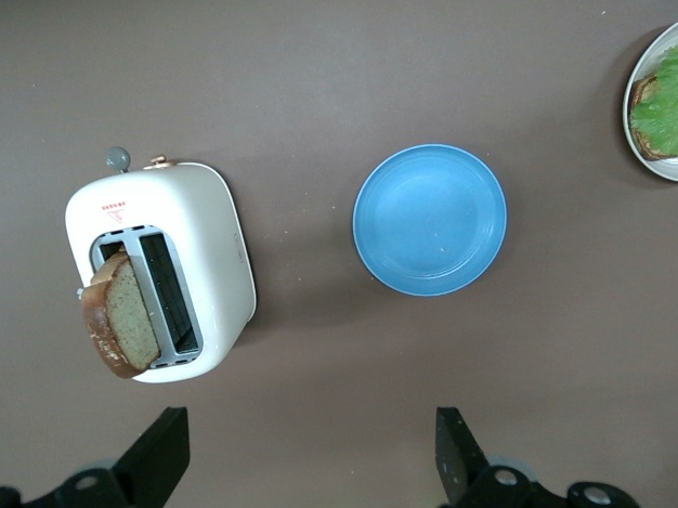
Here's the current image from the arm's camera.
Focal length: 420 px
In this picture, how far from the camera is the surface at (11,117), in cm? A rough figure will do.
54 cm
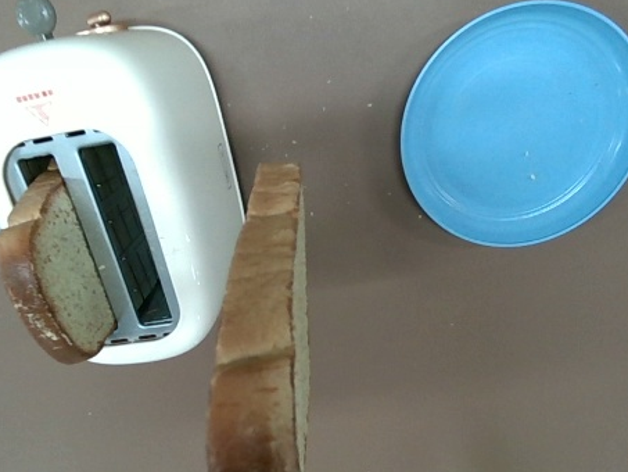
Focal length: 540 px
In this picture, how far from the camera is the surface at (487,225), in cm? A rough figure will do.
49 cm
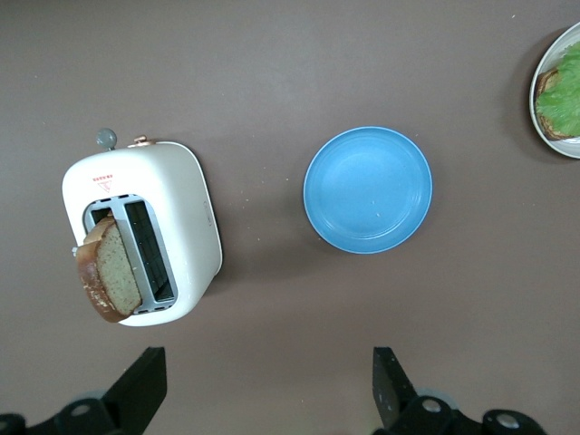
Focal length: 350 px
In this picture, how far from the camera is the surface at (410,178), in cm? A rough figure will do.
54 cm
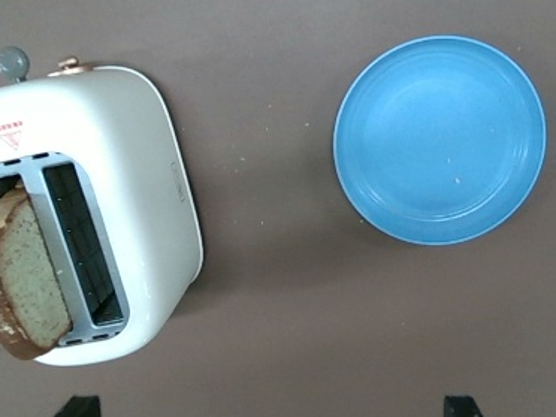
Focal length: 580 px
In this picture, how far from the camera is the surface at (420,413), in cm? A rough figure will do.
64 cm
